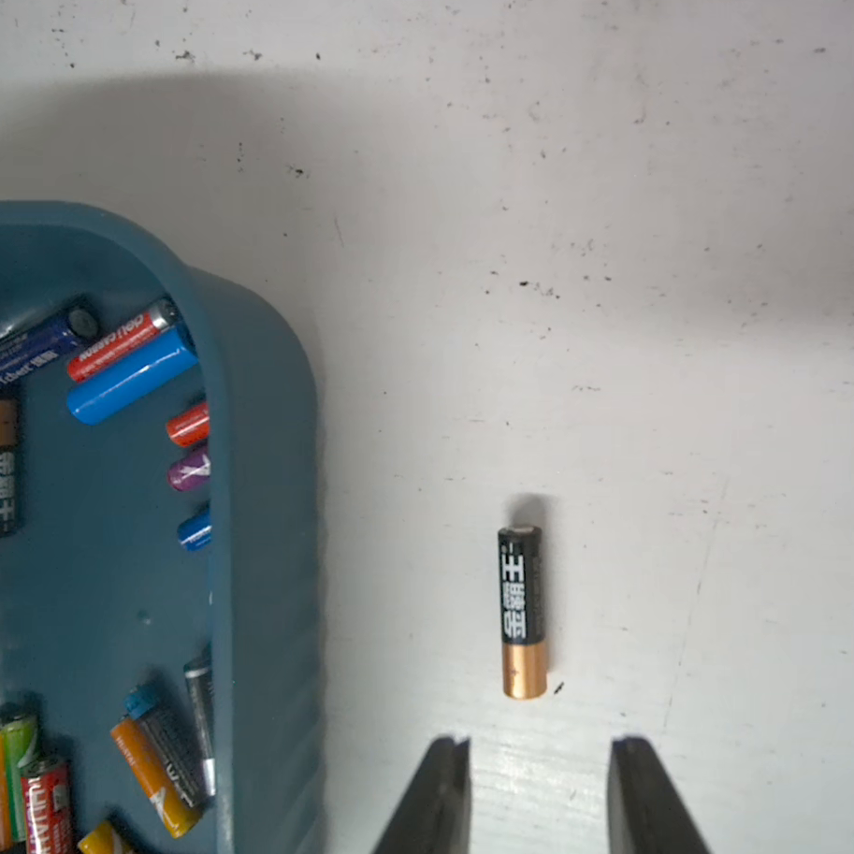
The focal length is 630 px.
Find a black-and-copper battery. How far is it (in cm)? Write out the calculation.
Location: (518, 541)
Opposite edges: (518, 526), (525, 698)
Apparent size = √((525 − 518)² + (698 − 526)²) = 172 px
True size ≈ 4.9 cm
Distance from the camera = focal length × true size / apparent size = 630 × 4.9 / 172 = 17.9 cm
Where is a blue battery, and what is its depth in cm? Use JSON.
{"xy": [64, 334], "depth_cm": 21.4}
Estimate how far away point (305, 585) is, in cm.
19.6
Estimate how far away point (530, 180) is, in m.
0.20
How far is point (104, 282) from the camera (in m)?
0.22
